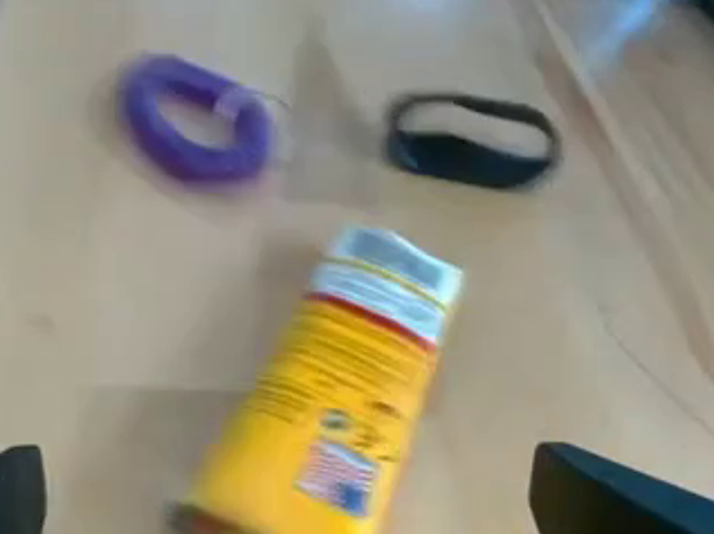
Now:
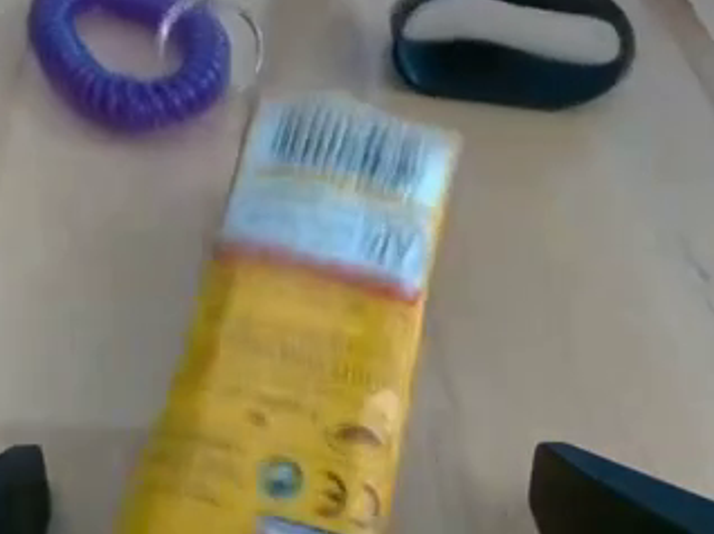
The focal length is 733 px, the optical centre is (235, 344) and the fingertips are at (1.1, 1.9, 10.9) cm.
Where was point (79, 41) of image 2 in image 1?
[163, 117]
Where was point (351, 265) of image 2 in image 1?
[395, 321]
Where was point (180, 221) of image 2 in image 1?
[237, 252]
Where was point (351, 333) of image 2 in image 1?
[391, 354]
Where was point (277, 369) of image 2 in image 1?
[341, 361]
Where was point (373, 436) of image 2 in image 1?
[398, 412]
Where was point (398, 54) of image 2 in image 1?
[394, 142]
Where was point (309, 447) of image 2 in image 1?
[356, 408]
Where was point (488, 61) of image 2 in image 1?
[458, 152]
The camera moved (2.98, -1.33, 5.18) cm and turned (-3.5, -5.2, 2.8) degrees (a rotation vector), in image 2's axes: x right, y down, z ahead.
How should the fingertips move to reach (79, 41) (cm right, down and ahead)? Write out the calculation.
Match in image 1: (163, 117)
Lens distortion: small
Without the rotation = (163, 117) rotated by (3.5, 5.2, -2.8) degrees = (217, 71)
Disparity in x = 217 - 79 = 138 px
Pixels from centre = 217 - 235 = -18 px
Depth = (focal length · move right - pixels from centre · move ahead) / disparity = (733 · 2.98 - (-18) · 5.18) / 138 = (2184.34 - (-93.24)) / 138 = 2277.58 / 138 = 16.5 cm
Right of the camera = (x - centre x) · depth / focal length = (79 - 235) · 16.5 / 733 = -3.5 cm
Down from the camera = (y - centre y) · depth / focal length = (41 - 344) · 16.5 / 733 = -6.8 cm
Offset = (right, down, depth) - fingertips = (-3.5, -6.8, 16.5) - (1.1, 1.9, 10.9) = (-4.6, -8.7, 5.6) cm
Between the fingers? no
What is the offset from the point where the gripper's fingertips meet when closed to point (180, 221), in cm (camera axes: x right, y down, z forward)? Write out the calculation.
Match in image 1: (237, 252)
Lens distortion: small
Without the rotation = (237, 252) rotated by (3.5, 5.2, -2.8) degrees = (298, 204)
Disparity in x = 298 - 180 = 118 px
Pixels from centre = 298 - 235 = 63 px
Depth = (focal length · move right - pixels from centre · move ahead) / disparity = (733 · 2.98 - 63 · 5.18) / 118 = (2184.34 - 326.34) / 118 = 1858 / 118 = 15.7 cm
Right of the camera = (x - centre x) · depth / focal length = (180 - 235) · 15.7 / 733 = -1.2 cm
Down from the camera = (y - centre y) · depth / focal length = (221 - 344) · 15.7 / 733 = -2.6 cm
Offset = (right, down, depth) - fingertips = (-1.2, -2.6, 15.7) - (1.1, 1.9, 10.9) = (-2.3, -4.5, 4.8) cm
Between the fingers? no
